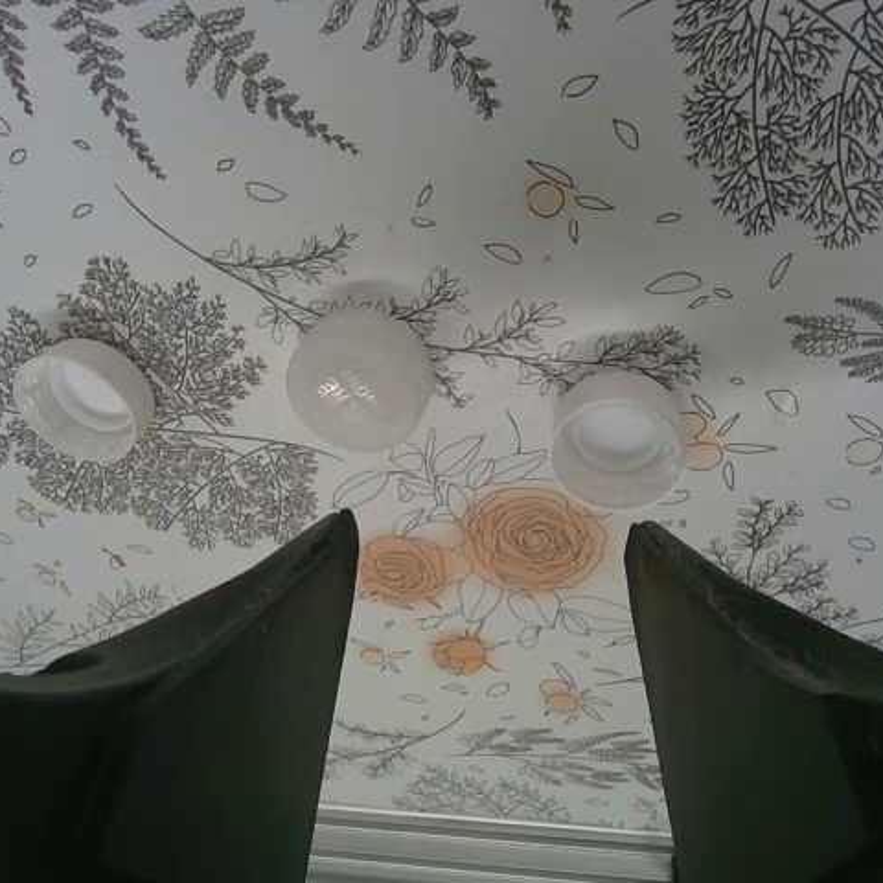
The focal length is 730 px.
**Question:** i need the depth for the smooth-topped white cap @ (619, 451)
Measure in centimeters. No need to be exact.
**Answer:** 17 cm

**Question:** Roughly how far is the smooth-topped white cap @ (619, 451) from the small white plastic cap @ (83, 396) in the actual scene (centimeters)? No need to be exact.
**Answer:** 13 cm

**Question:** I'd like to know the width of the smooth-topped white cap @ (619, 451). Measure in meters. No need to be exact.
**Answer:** 0.03 m

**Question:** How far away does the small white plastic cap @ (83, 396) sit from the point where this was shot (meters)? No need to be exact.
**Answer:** 0.18 m

